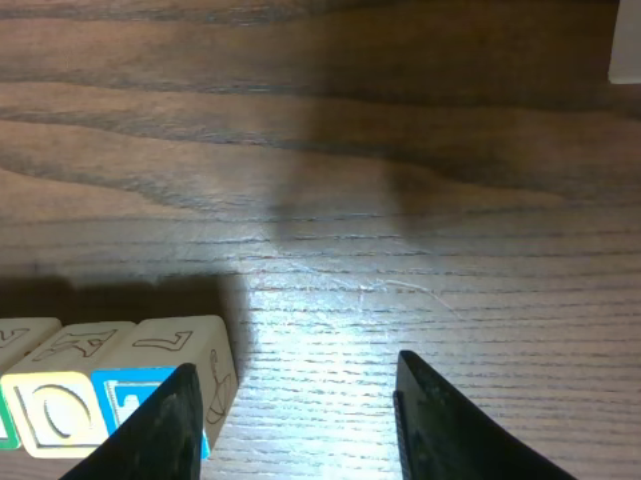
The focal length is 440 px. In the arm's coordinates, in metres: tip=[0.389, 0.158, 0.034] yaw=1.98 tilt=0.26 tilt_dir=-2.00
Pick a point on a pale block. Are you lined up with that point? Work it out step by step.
Pale block: pixel (52, 402)
Going straight down, the gripper lands at: (310, 318)
Offset right in the image ≈ -0.069 m
Offset up in the image ≈ -0.019 m
Image right, in the arm's axes = (cos(yaw), sin(yaw)) = (cos(1.98), sin(1.98)) = (-0.398, 0.917)
Image up, in the arm's axes = (-sin(yaw), cos(yaw)) = (-0.917, -0.398)
Move = offset right × image right + offset up × image up = -0.069 × (-0.398, 0.917) + (-0.019) × (-0.917, -0.398) = (0.045, -0.056) m
Target = tip + move = (0.389, 0.158) + (0.045, -0.056) = (0.434, 0.102) m
Length of the move = √(0.045² + (-0.056)²) = 0.072 m
Lined up (within 0.02 m)? 0.072 ≥ 0.02, so no
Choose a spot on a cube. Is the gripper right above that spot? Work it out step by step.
Cube: pixel (167, 342)
Going straight down, the gripper lands at: (310, 318)
Offset right in the image ≈ -0.040 m
Offset up in the image ≈ -0.004 m
Image right, in the arm's axes = (cos(yaw), sin(yaw)) = (cos(1.98), sin(1.98)) = (-0.398, 0.917)
Image up, in the arm's axes = (-sin(yaw), cos(yaw)) = (-0.917, -0.398)
Move = offset right × image right + offset up × image up = -0.040 × (-0.398, 0.917) + (-0.004) × (-0.917, -0.398) = (0.020, -0.035) m
Target = tip + move = (0.389, 0.158) + (0.020, -0.035) = (0.409, 0.123) m
Length of the move = √(0.020² + (-0.035)²) = 0.040 m
Lined up (within 0.02 m)? 0.040 ≥ 0.02, so no
